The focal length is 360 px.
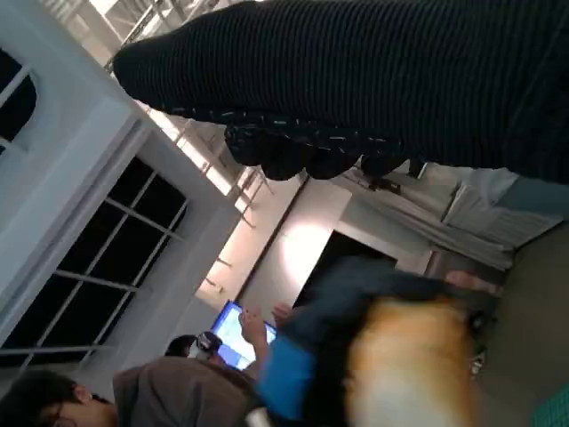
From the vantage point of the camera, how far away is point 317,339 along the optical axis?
15.1cm

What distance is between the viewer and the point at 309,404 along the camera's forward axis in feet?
0.499

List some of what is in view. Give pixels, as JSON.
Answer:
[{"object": "glove", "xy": [373, 80]}]

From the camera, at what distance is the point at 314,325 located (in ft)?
0.497

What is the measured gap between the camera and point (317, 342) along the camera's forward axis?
151mm
